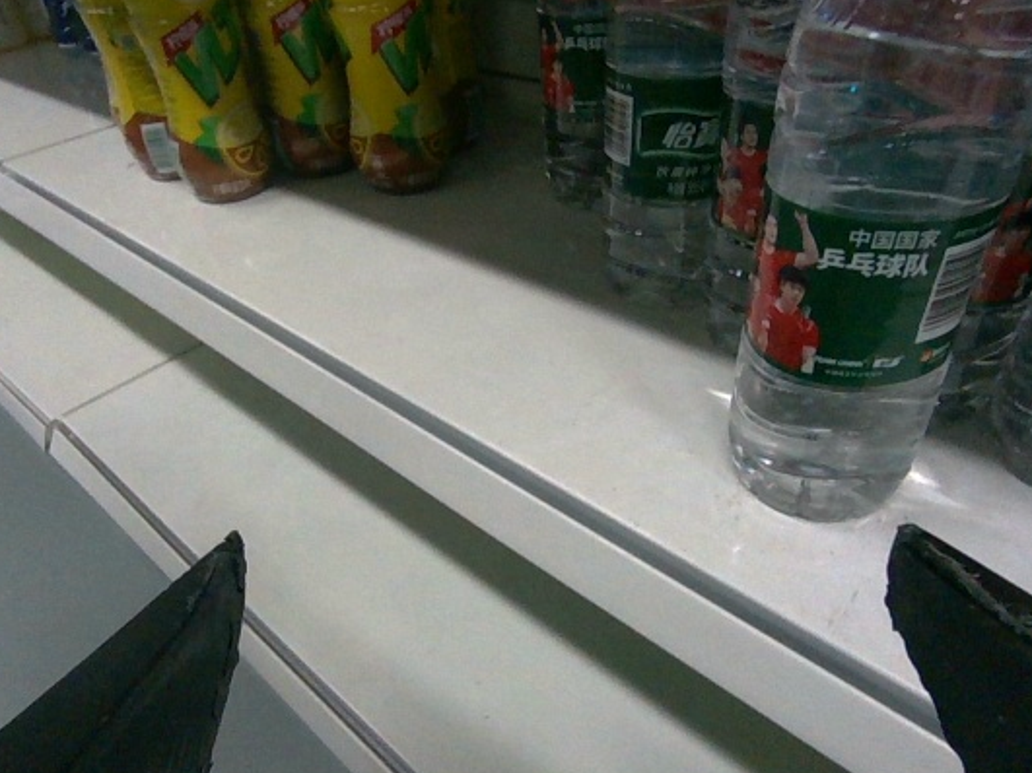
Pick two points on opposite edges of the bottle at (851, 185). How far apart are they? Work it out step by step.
True span: about 6.0 cm
Edge pixels: (768, 161), (994, 226)
Span in the image = sqrt((994 - 768)^2 + (226 - 161)^2) = 235 px
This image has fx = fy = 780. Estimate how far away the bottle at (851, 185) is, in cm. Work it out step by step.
Depth = focal length * true span / span in the image = 780 * 6.0 / 235 = 19.9 cm
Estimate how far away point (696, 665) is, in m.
0.259
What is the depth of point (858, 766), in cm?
22.5
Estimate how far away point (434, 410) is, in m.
0.343
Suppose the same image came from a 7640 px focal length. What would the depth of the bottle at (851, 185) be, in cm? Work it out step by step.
Depth = focal length * true span / span in the image = 7640 * 6.0 / 235 = 195.1 cm
